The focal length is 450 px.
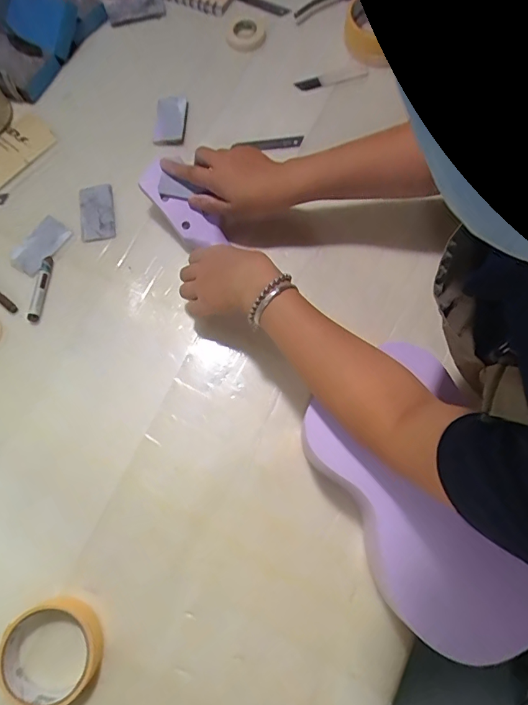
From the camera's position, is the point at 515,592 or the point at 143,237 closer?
the point at 515,592

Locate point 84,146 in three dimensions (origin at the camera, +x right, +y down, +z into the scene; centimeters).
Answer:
(-23.1, -26.5, 57.8)

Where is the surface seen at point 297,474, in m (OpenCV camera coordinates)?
(0.036, 0.131, 0.480)

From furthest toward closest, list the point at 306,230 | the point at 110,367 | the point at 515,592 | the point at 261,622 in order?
the point at 306,230 → the point at 110,367 → the point at 261,622 → the point at 515,592

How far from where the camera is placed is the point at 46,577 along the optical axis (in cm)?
44.9

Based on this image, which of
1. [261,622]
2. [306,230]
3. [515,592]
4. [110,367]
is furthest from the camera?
[306,230]

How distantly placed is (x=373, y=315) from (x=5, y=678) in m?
0.518

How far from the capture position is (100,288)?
544 millimetres

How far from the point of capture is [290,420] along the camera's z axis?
0.494 metres

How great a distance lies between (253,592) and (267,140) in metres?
0.519

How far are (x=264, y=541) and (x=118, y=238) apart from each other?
39.1cm

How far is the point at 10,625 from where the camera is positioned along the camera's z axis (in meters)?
0.424

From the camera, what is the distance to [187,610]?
1.452ft

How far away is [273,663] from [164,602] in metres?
0.119

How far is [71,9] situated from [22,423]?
0.540m

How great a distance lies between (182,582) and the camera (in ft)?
1.474

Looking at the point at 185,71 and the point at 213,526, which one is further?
the point at 185,71

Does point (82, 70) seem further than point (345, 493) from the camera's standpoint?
Yes

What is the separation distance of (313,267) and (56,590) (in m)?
0.444

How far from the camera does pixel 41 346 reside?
0.525 m

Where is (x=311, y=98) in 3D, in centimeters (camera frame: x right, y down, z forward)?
(6.3, -33.9, 60.0)

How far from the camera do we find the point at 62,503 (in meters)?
0.464

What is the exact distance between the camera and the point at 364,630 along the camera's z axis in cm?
43.3
